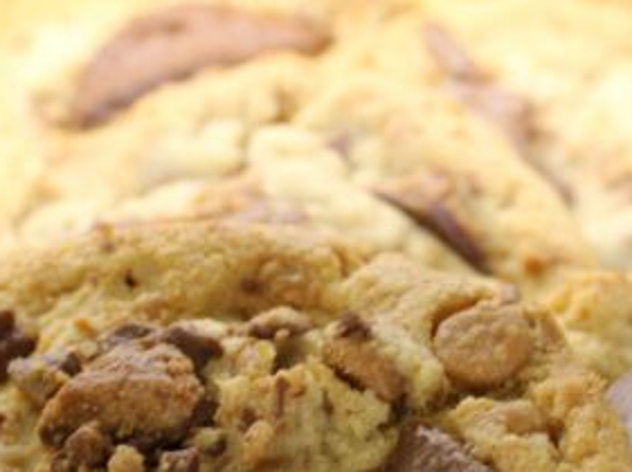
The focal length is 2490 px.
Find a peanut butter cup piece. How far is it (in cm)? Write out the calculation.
Position in the image: (183, 52)
Endpoints: (77, 86), (320, 23)
Size in the image = sqrt((320 - 77)**2 + (86 - 23)**2) = 251 px
Physical size ~ 3.4 cm
Distance from the camera = focal length * physical size / size in the image = 2490 * 3.4 / 251 = 33.7 cm
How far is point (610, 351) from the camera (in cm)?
26.6
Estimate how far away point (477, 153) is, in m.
0.304
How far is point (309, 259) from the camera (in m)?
0.251
